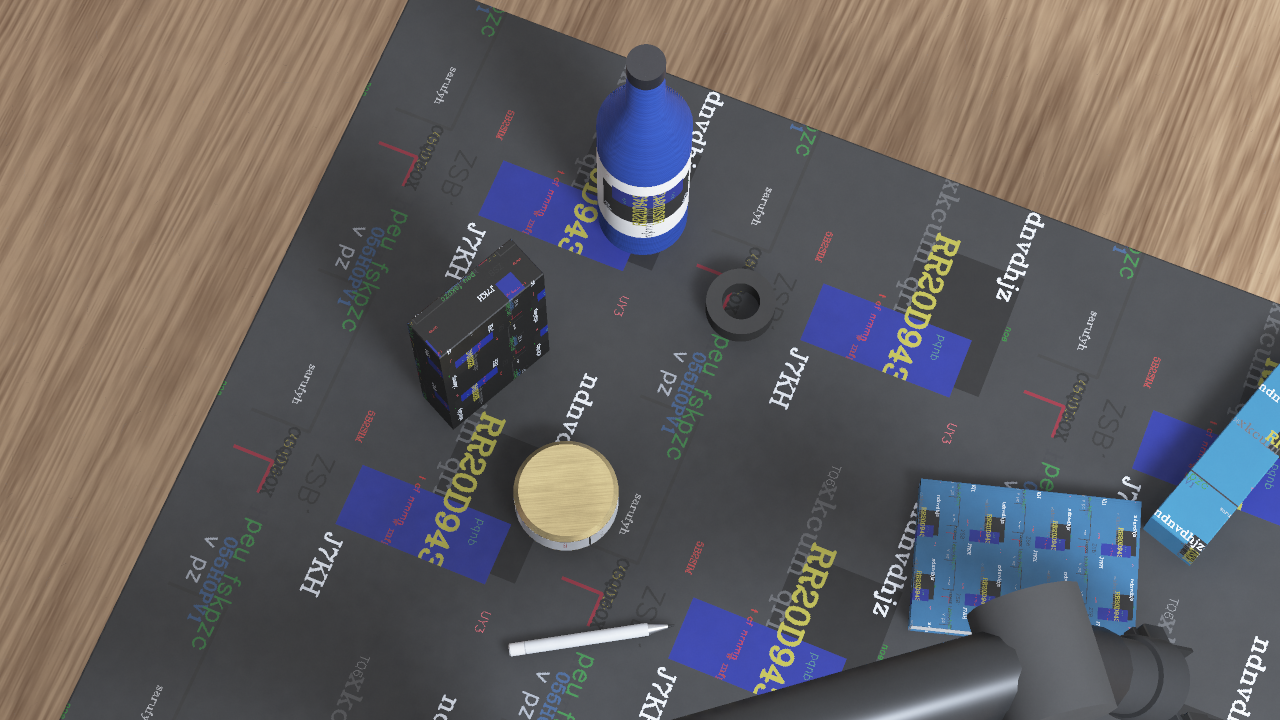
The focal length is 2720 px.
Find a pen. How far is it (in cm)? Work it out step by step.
Pixel: (585, 638)
Endpoints: (509, 650), (674, 625)
Apparent span = sqrt((674 - 509)^2 + (650 - 625)^2) = 167 px
Actual span ≈ 13.4 cm
Distance = focal length * actual span / apparent span = 2720 * 13.4 / 167 = 218.3 cm
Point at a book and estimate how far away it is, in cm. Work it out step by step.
Pixel: (1020, 551)
Endpoints: (914, 555), (1137, 572)
Apparent span = sqrt((1137 - 914)^2 + (572 - 555)^2) = 224 px
Actual span ≈ 18.0 cm
Distance = focal length * actual span / apparent span = 2720 * 18.0 / 224 = 218.6 cm
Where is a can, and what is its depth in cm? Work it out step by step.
Pixel: (566, 495)
Endpoints: (566, 441), (566, 550)
Apparent span = 550 - 441 = 109 px
Actual span ≈ 8.9 cm
Distance = focal length * actual span / apparent span = 2720 * 8.9 / 109 = 222.1 cm
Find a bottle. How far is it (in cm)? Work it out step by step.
Pixel: (643, 157)
Endpoints: (596, 149), (691, 149)
Apparent span = 691 - 596 = 95 px
Actual span ≈ 7.4 cm
Distance = focal length * actual span / apparent span = 2720 * 7.4 / 95 = 211.9 cm
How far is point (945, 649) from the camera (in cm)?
190.0
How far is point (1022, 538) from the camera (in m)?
2.200
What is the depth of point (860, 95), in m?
3.175
